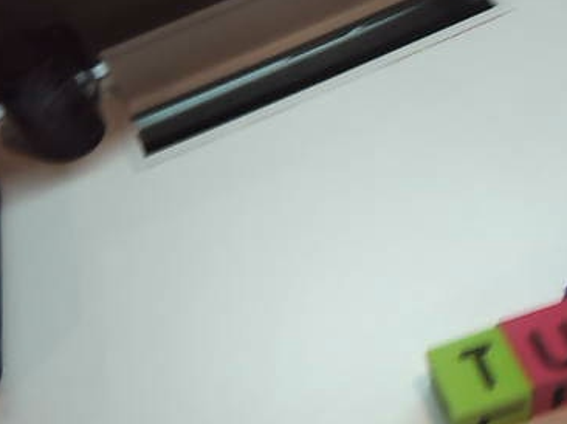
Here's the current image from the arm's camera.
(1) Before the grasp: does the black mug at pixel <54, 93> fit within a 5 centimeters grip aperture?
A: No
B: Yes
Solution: A: No
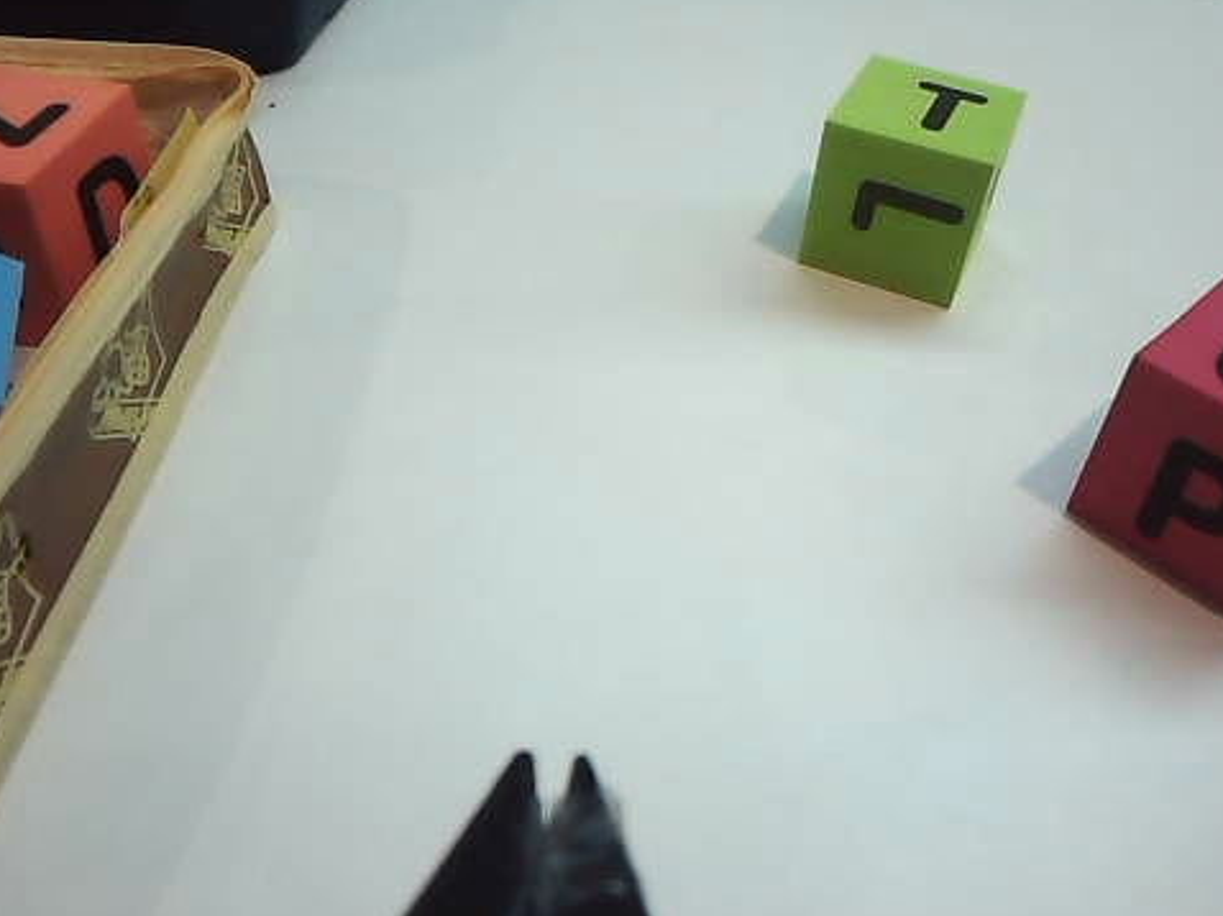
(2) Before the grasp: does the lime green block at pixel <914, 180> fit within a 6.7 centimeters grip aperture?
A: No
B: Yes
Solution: B: Yes
